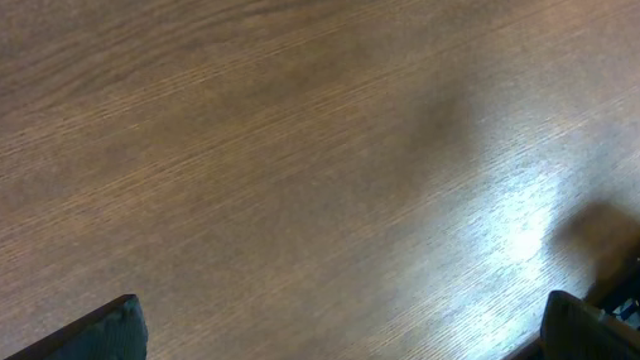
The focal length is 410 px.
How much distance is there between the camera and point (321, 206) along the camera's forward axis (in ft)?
0.957

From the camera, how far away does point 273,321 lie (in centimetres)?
28.0

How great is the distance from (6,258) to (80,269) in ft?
0.125

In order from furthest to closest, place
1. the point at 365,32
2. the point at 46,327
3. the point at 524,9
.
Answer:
the point at 524,9
the point at 365,32
the point at 46,327

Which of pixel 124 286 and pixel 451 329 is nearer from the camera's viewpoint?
pixel 124 286

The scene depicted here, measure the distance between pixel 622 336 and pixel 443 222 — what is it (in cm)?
25.1

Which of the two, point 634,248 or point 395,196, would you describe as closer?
point 395,196

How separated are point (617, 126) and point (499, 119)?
133 millimetres

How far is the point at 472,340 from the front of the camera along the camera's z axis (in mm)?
316

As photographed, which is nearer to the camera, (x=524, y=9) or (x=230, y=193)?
(x=230, y=193)

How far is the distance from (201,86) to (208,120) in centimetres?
2.3

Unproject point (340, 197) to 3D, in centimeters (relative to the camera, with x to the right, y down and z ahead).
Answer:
(1.5, 1.3, 29.5)

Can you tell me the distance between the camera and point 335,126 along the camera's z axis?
0.296 meters

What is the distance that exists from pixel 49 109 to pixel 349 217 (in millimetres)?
200

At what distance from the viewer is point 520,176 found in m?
0.333

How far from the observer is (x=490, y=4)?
334mm

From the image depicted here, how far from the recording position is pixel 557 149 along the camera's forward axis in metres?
0.344

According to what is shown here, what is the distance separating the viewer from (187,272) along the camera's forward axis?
0.269m

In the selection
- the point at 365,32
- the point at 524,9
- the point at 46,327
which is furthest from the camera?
the point at 524,9

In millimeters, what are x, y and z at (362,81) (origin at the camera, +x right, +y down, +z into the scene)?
(32, -73, 303)

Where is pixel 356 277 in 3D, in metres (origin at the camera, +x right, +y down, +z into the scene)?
(0.027, 0.070, 0.296)

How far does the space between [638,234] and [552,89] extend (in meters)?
0.161

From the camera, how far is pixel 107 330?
0.085 m
